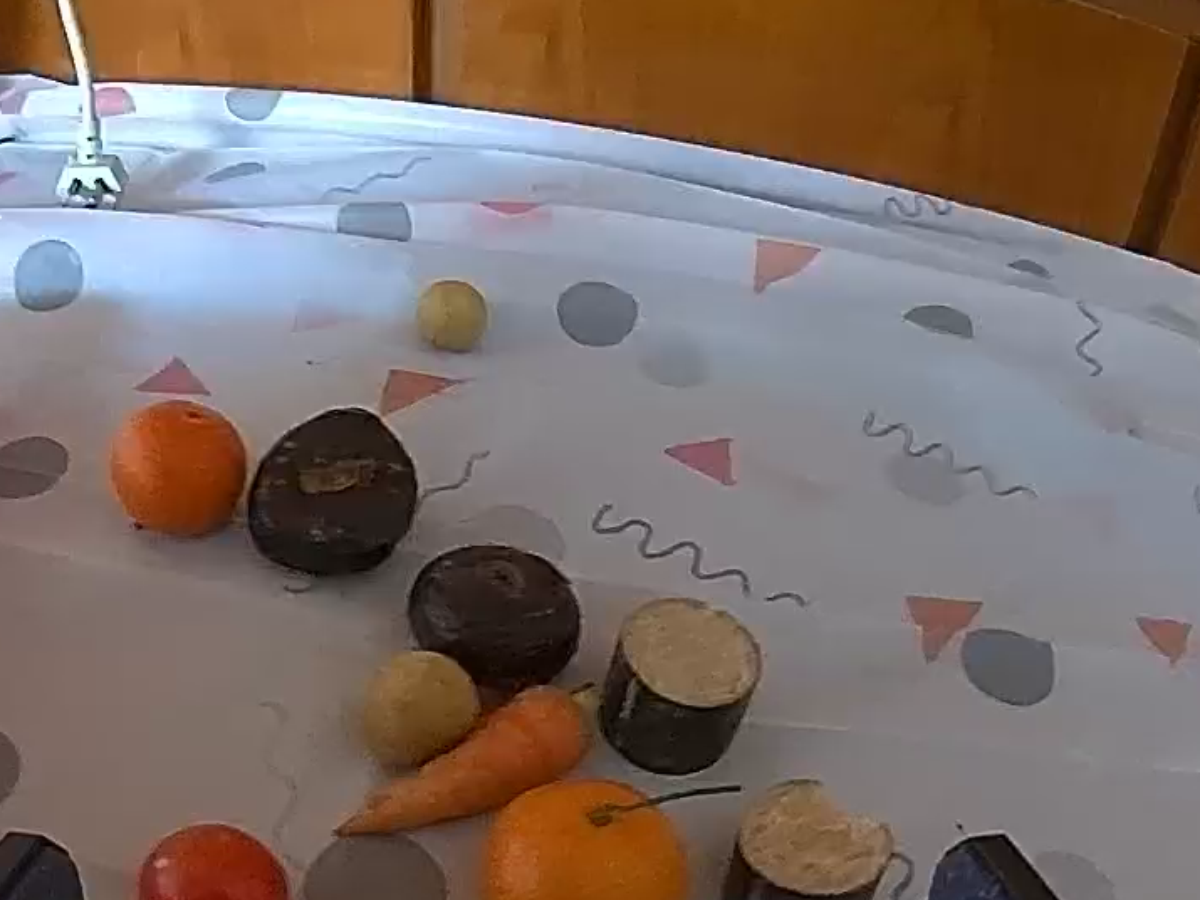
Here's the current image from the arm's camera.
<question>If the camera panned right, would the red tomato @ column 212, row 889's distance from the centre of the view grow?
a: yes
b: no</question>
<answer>a</answer>
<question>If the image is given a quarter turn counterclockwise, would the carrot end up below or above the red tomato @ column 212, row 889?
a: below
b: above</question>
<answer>b</answer>
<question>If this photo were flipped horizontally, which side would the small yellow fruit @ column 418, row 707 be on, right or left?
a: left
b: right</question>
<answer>b</answer>
